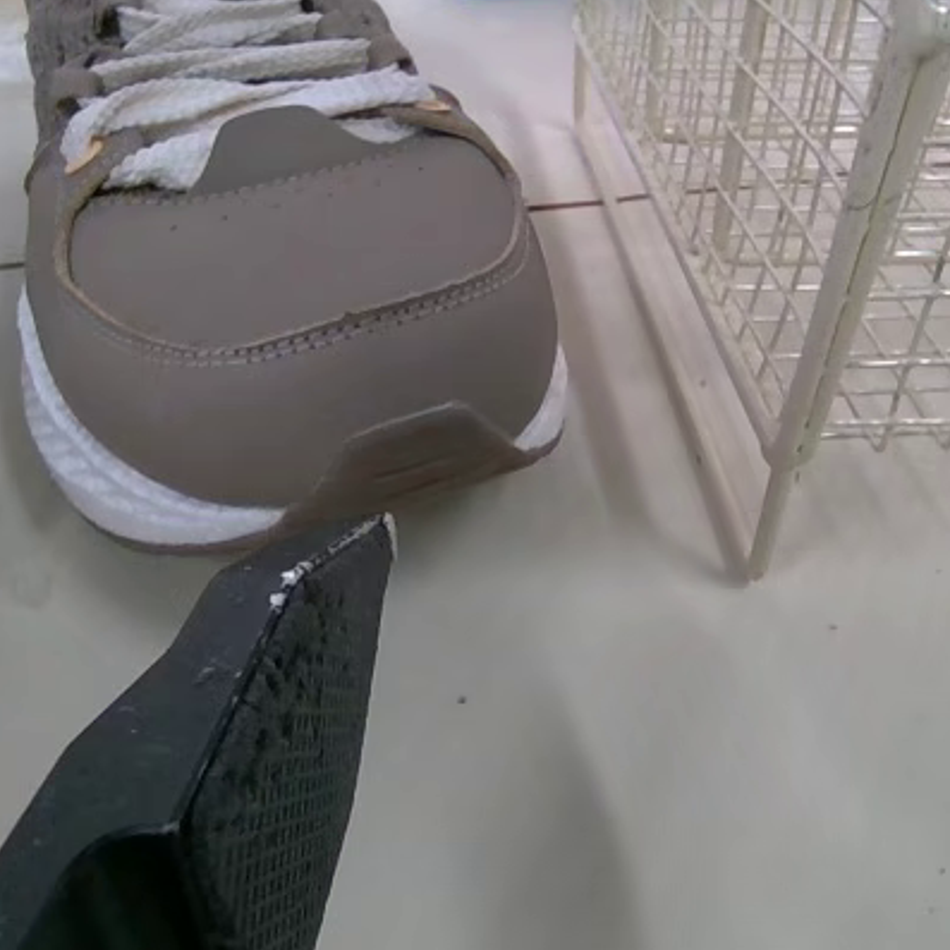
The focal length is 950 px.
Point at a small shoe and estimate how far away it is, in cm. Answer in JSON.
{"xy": [290, 324], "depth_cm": 14.1}
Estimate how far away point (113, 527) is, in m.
0.16
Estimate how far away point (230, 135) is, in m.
0.16
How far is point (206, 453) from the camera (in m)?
0.14
